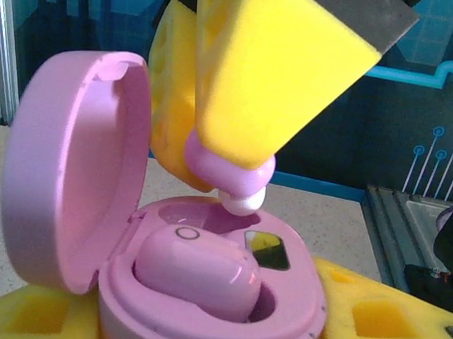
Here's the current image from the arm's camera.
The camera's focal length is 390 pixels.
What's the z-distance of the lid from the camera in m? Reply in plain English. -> Maybe 0.049 m.
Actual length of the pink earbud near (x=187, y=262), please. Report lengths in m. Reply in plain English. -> I'd guess 0.020 m.
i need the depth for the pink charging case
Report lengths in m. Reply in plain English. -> 0.065 m from the camera.
